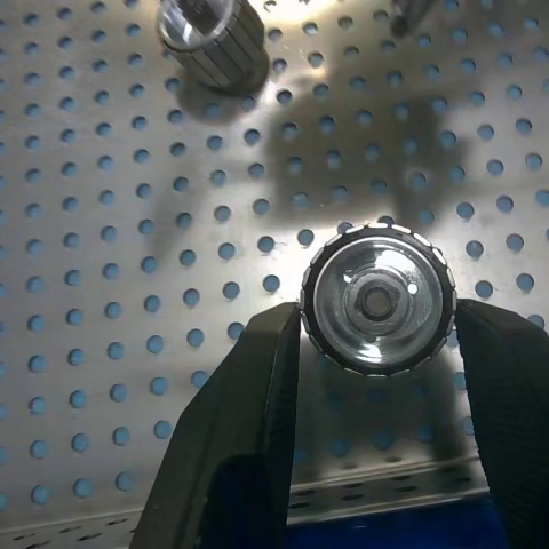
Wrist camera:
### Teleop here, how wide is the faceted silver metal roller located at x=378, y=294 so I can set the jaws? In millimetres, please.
37mm

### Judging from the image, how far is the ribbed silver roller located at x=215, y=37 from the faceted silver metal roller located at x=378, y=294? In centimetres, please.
12.7cm

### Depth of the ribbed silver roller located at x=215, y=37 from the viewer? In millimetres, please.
168mm

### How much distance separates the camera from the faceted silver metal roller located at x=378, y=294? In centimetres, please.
10.7cm

